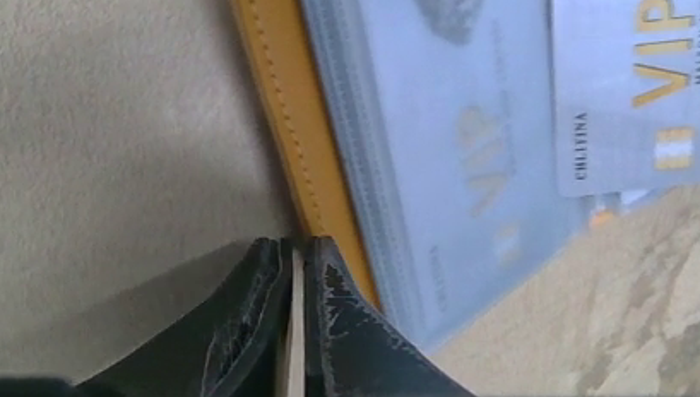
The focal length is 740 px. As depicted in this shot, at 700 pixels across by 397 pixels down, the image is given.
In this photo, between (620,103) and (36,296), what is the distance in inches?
5.17

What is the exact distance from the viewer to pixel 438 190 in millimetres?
159

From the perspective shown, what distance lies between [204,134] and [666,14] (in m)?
0.102

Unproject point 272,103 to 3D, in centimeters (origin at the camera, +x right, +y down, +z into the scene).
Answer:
(-1.4, -1.7, 13.3)

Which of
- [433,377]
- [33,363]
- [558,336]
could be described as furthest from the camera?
[558,336]

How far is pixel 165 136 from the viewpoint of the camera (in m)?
0.134

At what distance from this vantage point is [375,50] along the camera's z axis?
138 millimetres

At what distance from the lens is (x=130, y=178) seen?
5.26 inches

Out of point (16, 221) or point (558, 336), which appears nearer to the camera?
point (16, 221)

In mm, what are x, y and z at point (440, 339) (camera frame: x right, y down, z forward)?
(21, 32, 175)

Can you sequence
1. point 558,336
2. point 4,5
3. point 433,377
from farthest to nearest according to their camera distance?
point 558,336
point 4,5
point 433,377

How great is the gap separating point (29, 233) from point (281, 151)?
0.154ft

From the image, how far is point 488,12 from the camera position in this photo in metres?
0.150

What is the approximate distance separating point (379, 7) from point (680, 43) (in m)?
0.073

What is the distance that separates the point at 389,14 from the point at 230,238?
0.054 m

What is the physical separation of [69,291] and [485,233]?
0.090 m

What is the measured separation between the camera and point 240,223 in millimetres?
149

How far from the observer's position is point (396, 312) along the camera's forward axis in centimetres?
16.4

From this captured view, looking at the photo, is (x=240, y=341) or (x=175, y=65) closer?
(x=240, y=341)

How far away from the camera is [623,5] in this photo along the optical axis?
0.515 feet

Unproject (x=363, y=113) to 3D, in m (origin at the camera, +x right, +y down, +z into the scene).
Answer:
(0.003, -0.017, 0.142)

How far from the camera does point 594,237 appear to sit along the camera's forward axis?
8.33 inches

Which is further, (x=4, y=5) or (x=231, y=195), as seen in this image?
(x=231, y=195)
